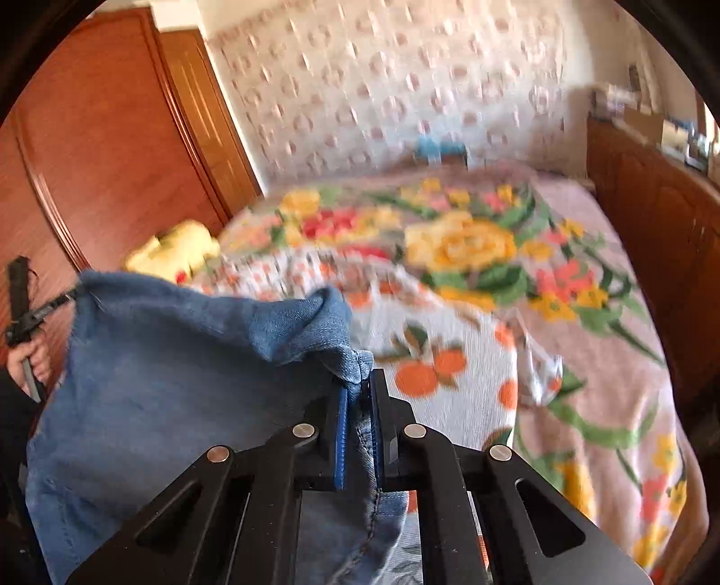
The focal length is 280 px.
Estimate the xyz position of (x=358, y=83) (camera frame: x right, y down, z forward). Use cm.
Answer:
(0.6, -136.2, 128.0)

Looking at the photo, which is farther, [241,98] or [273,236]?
[241,98]

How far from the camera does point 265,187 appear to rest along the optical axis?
2.012 meters

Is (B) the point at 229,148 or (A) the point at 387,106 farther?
(B) the point at 229,148

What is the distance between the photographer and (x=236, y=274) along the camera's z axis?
662 millimetres

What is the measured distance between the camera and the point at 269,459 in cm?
6.4

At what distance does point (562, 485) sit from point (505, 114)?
1730 millimetres

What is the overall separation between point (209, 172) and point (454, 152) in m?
1.301

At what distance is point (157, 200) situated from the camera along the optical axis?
0.830 m

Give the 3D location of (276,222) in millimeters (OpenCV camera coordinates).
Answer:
(-306, -330, 993)

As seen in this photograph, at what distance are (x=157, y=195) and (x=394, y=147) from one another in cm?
138.1

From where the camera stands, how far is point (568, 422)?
303 mm

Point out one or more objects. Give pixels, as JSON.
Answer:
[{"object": "pants", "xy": [180, 360]}]

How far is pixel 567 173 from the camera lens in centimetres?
121.5

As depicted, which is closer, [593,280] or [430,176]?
[593,280]

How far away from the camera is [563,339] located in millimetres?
404

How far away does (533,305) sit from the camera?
18.93 inches

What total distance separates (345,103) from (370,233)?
47.88 inches
